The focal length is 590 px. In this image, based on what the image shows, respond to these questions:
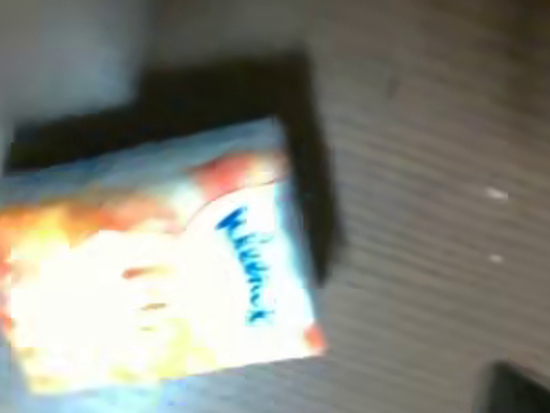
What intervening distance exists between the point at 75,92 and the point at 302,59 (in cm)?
5.3

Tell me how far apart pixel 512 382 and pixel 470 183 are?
67 mm

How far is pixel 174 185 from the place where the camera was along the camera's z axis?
4.73 inches

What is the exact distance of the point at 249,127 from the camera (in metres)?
0.137

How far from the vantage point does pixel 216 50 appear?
0.434 feet

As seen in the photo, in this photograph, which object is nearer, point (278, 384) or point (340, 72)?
point (340, 72)

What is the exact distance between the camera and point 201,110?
138 millimetres

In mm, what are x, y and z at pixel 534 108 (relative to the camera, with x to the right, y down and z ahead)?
(58, -22, 140)

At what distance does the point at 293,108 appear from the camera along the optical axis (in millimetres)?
139

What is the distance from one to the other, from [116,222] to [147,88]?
3.4cm

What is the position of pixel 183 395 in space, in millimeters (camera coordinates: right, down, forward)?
(-28, 57, 177)

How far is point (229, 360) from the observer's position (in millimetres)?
137

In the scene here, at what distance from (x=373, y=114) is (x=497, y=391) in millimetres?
68

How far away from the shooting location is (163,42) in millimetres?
131

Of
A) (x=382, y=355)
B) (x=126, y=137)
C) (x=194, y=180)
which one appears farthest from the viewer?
(x=382, y=355)

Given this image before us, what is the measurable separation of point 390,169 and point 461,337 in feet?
0.182

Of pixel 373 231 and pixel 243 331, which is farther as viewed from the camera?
pixel 373 231

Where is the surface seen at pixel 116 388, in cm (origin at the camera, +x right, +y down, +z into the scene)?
(-4.8, 5.5, 17.6)

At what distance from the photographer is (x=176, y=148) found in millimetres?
134

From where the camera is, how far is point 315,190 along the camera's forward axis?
0.148 m

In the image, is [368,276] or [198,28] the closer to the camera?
[198,28]

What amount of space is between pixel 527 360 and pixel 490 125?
7.2 cm

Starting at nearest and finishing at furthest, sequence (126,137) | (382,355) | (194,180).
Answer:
(194,180) → (126,137) → (382,355)
